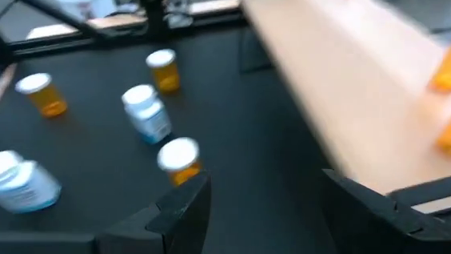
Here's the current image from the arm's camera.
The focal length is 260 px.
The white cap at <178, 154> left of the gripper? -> Yes.
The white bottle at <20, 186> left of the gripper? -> Yes.
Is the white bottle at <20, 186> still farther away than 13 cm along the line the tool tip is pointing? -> Yes.
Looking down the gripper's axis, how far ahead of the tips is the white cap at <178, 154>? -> 0.192 m.
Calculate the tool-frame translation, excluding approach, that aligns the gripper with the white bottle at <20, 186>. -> 0.278 m to the left, 0.113 m down.
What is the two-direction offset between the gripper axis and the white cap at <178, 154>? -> 0.085 m to the left, 0.078 m down.
